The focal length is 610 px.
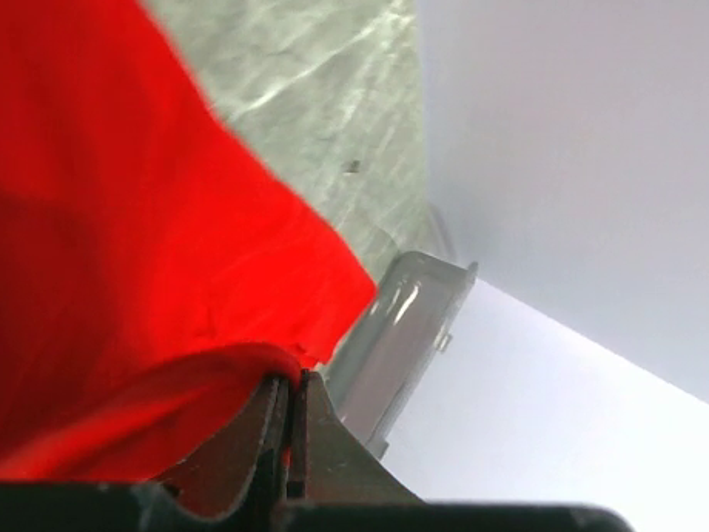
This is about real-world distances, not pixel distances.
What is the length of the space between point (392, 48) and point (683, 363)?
0.625m

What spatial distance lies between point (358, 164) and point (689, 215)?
0.758 ft

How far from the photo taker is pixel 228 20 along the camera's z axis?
8.47 inches

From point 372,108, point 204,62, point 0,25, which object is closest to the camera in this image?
point 0,25

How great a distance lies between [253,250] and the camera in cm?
30.9

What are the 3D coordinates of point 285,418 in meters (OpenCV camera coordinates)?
(-0.013, 0.028, 0.110)

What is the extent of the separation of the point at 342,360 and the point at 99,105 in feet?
2.108

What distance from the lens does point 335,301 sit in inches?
20.65

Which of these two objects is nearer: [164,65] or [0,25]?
[0,25]

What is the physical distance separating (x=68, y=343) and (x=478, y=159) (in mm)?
438

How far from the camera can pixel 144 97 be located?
17.9cm

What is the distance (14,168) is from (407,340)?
73.7 centimetres

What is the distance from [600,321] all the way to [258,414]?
0.807 m

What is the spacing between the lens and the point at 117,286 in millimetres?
196

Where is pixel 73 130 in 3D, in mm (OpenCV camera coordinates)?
(-75, -36, 158)

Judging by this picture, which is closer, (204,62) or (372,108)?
(204,62)

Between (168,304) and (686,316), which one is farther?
(686,316)

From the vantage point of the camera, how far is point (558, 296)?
0.843m

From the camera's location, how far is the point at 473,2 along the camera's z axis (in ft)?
1.148

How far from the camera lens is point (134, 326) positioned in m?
0.211

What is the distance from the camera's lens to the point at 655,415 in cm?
94.1

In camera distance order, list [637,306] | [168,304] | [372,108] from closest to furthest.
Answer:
[168,304] < [372,108] < [637,306]

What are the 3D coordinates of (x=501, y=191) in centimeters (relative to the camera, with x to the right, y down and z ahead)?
(14.2, -7.0, 59.8)
